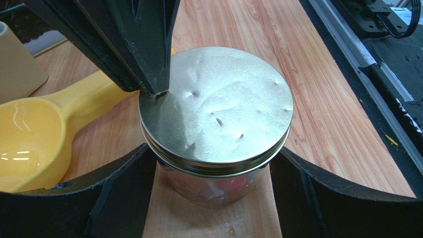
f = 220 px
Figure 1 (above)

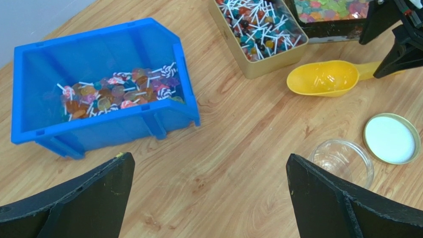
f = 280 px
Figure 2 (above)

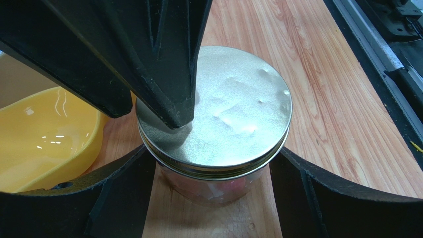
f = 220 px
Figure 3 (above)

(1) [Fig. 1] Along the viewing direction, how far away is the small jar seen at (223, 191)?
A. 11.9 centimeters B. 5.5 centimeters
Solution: A
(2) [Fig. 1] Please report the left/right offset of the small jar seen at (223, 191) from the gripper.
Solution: Right 0.6 centimeters
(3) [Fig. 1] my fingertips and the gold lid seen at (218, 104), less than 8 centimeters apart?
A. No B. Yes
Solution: B
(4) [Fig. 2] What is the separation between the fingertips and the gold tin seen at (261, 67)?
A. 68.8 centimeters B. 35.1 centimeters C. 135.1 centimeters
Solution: B
